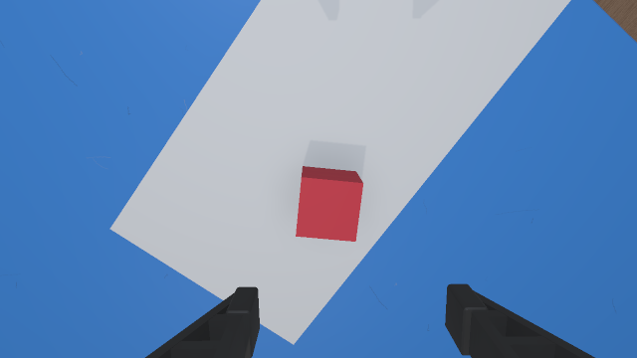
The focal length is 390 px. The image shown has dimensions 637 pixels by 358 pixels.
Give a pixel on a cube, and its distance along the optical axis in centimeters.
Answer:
(328, 204), 35.0 centimeters

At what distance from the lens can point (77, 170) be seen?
0.395 metres

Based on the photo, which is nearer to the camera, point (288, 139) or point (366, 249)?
point (288, 139)

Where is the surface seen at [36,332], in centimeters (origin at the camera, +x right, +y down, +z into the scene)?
(-31.5, 17.2, 43.2)

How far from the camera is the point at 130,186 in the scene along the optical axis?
15.74 inches

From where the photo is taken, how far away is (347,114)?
389mm

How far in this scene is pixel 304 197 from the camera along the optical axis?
348 mm

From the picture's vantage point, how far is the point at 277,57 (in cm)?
37.6

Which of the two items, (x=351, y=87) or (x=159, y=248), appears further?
(x=159, y=248)

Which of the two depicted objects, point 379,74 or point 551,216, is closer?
point 379,74

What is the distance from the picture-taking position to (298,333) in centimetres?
43.9

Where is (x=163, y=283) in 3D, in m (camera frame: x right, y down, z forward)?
(-0.169, 0.115, 0.423)

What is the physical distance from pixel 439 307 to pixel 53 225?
0.428 metres

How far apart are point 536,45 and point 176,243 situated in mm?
418

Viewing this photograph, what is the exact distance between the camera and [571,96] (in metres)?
0.391

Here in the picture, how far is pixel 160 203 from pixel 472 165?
1.074 feet

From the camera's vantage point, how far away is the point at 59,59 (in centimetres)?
37.2

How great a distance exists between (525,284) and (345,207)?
0.791 feet
